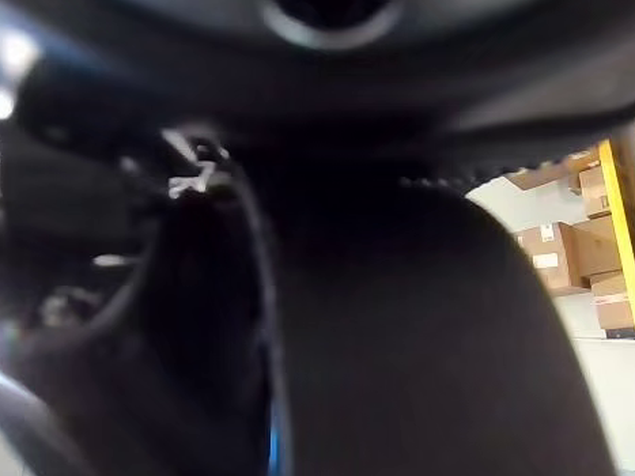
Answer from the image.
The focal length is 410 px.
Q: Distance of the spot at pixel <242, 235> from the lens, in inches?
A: 2.4in
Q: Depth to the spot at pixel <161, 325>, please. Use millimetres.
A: 58mm
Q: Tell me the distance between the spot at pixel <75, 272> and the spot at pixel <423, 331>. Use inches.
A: 1.9in
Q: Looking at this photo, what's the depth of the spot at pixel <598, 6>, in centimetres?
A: 5.2cm
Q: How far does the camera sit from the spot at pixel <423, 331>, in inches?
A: 2.0in
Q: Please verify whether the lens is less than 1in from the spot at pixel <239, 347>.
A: no
